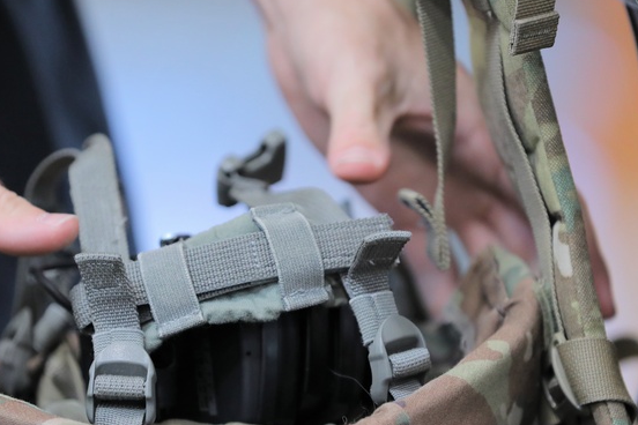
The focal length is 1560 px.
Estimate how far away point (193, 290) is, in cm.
64.2
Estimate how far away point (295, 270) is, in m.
0.643
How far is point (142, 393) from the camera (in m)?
0.625
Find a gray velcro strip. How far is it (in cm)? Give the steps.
Pixel: (254, 260)
Edge pixels: (72, 302), (405, 232)
Span in pixels = √((405 − 72)² + (302 − 232)²) = 340 px
Physical span ≈ 14.1 cm
Depth = focal length × physical span ÷ span in pixels = 1560 × 14.1 ÷ 340 = 64.7 cm
